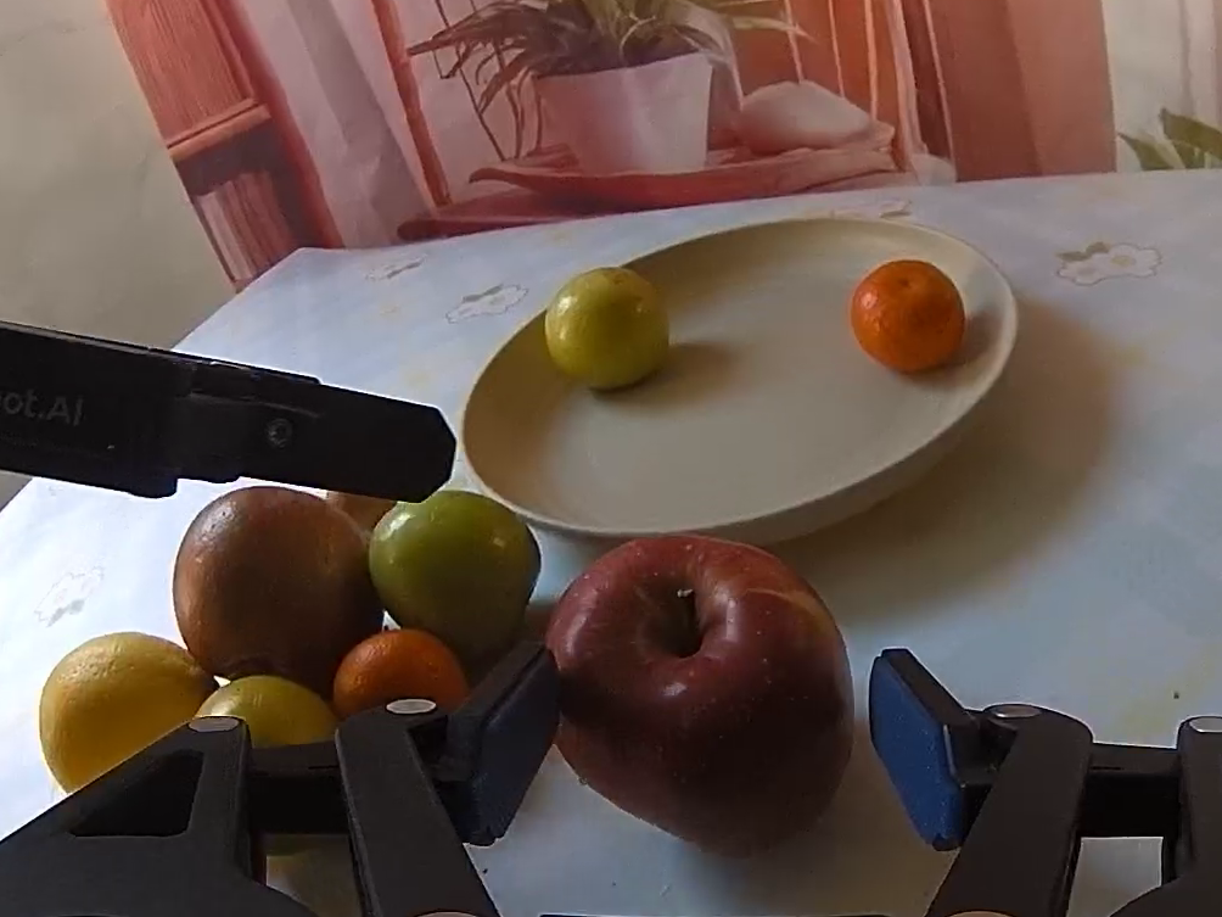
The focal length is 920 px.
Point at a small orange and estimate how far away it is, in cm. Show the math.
Position in the image: (909, 316)
Opposite edges: (889, 262), (925, 369)
Apparent span = √((925 − 889)² + (369 − 262)²) = 113 px
Real span ≈ 3.9 cm
Distance = focal length × real span / apparent span = 920 × 3.9 / 113 = 31.8 cm
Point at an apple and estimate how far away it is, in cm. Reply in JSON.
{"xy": [706, 678], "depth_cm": 12.4}
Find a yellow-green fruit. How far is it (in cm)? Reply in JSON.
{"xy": [118, 695], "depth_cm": 20.8}
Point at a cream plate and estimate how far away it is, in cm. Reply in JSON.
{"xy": [767, 431], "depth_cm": 30.2}
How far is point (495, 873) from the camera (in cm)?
19.4
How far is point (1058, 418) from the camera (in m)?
0.28
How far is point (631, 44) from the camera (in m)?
0.57
